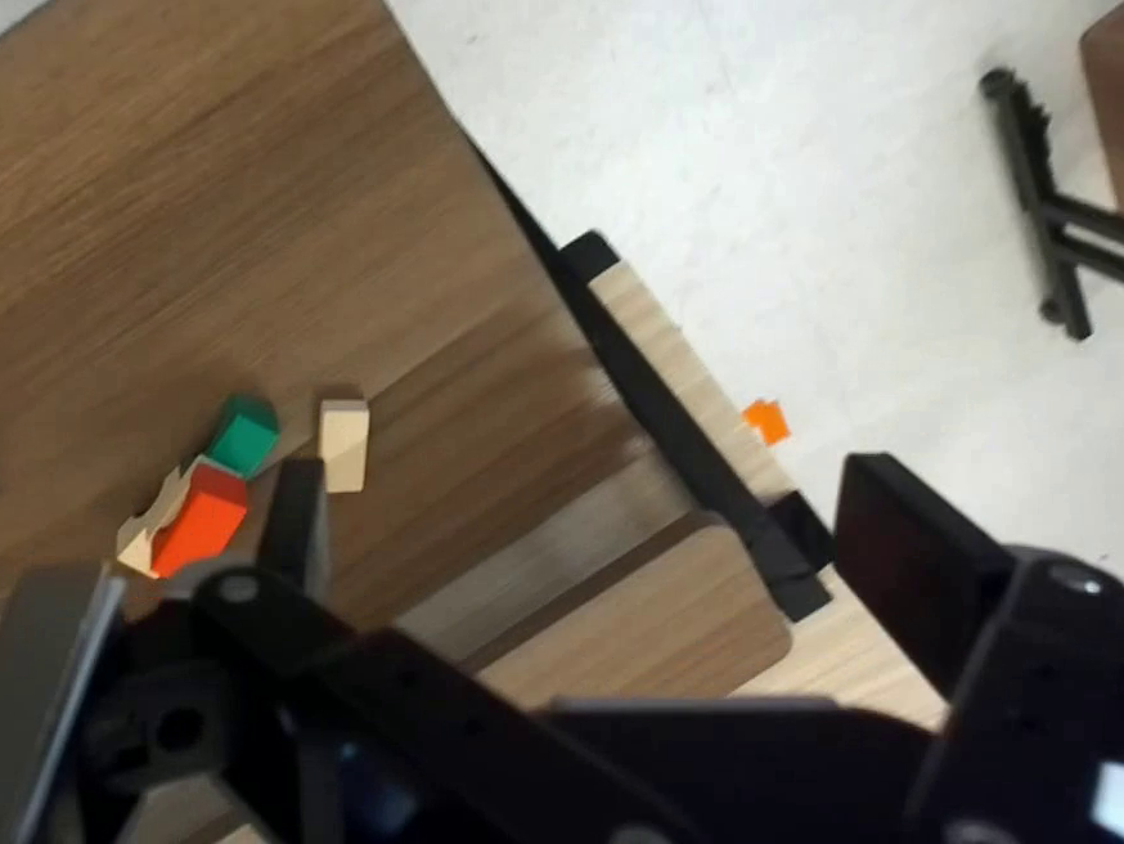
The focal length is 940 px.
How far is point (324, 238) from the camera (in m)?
0.528
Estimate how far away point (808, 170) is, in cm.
162.1
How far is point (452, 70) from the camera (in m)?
1.378
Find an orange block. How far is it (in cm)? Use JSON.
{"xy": [194, 539], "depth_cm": 51.6}
